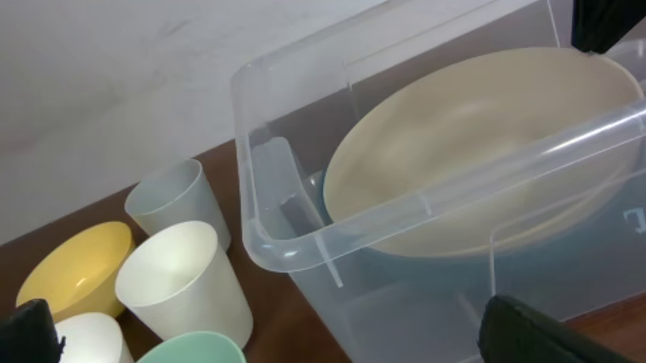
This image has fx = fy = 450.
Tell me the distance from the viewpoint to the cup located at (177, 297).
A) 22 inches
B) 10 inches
B
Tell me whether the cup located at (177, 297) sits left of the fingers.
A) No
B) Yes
B
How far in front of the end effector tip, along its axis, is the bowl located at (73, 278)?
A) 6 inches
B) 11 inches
B
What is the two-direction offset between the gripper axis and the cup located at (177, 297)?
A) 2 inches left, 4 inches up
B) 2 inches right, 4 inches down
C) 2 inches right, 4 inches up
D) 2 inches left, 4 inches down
D
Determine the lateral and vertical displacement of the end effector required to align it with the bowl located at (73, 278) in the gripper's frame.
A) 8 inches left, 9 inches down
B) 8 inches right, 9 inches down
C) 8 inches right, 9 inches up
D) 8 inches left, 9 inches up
A
